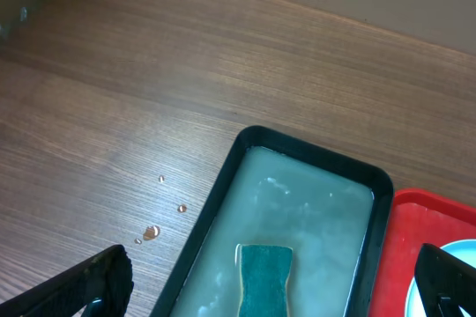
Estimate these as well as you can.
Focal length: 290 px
<question>Which side of the image centre has room free of the wet black tray near (354, 170), right or left?</question>
<answer>left</answer>
<question>Suppose the wet black tray near (354, 170) and a cup placed at the exact middle of the image trade positions. Which way does the cup travel, left or right?</question>
<answer>right</answer>
